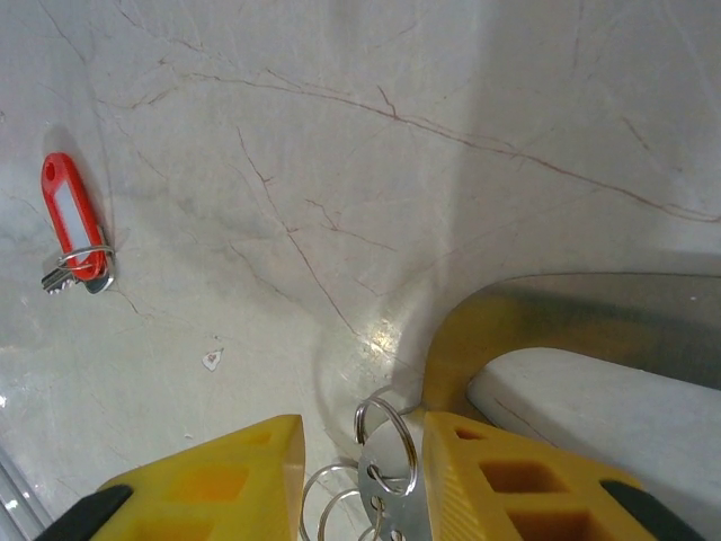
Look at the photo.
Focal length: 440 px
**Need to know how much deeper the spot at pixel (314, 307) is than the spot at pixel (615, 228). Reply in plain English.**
It's 0.037 metres deeper.

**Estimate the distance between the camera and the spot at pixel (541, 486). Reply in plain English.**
Looks like 0.069 metres.

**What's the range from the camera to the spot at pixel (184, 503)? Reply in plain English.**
Approximately 0.060 metres.

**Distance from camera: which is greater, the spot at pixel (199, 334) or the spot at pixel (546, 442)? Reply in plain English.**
I think the spot at pixel (199, 334).

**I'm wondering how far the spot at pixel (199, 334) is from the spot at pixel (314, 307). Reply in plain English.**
Approximately 0.047 metres.

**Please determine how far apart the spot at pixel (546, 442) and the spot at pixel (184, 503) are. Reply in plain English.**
approx 0.070 metres

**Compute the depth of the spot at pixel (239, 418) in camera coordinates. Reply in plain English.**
Around 0.138 metres.

